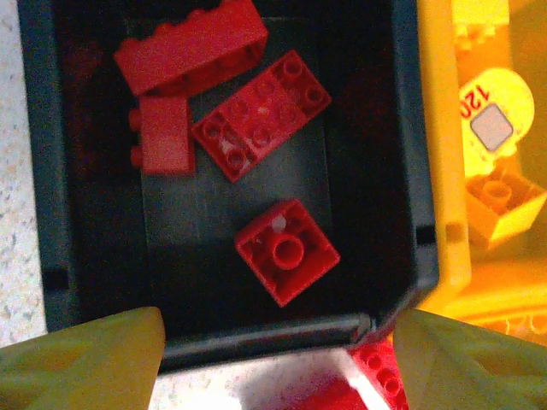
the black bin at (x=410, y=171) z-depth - 107 mm
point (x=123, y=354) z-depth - 72 mm
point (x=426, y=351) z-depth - 74 mm
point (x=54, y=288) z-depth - 92 mm
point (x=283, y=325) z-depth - 137 mm
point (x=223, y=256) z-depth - 173 mm
